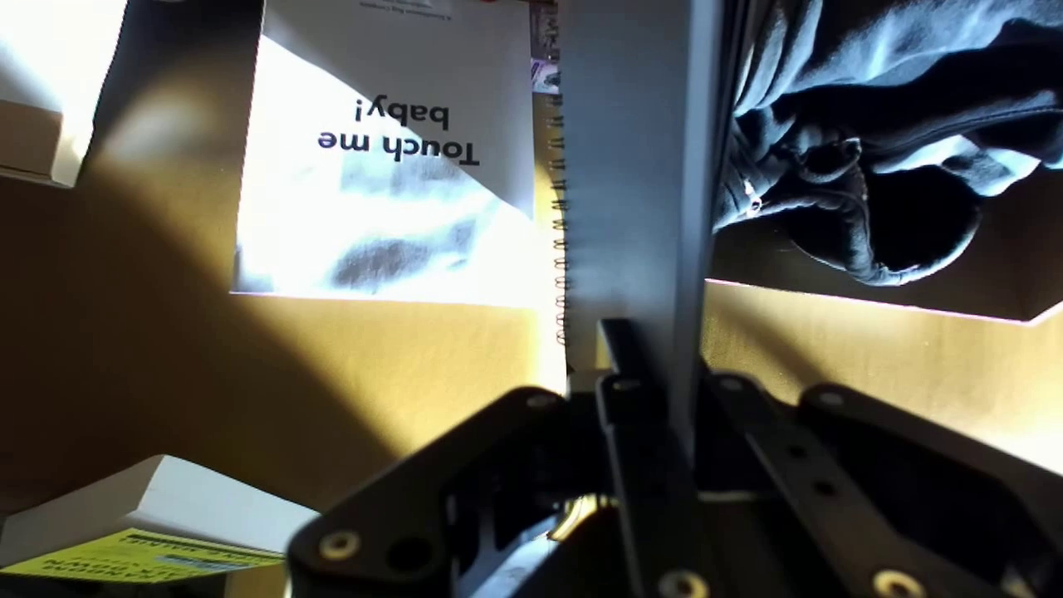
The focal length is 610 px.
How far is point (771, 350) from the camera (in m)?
0.545
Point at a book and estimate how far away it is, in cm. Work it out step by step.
Location: (389, 185)
Opposite edges: (247, 142), (532, 155)
Size in pixels = √((532 − 247)² + (155 − 142)²) = 285 px
Actual size ≈ 22.5 cm
Depth = focal length × actual size / size in pixels = 610 × 22.5 / 285 = 48.2 cm
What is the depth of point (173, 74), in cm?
50.5
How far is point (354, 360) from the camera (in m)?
0.484
